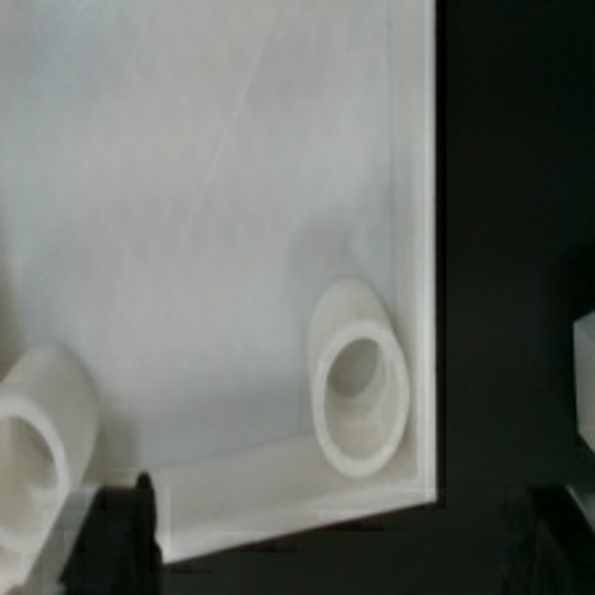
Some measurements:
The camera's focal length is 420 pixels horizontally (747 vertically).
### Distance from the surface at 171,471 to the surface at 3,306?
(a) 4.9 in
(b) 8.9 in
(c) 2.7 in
c

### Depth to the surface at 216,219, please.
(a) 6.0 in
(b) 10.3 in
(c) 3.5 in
a

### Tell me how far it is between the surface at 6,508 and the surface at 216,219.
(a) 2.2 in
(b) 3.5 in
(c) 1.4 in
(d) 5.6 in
b

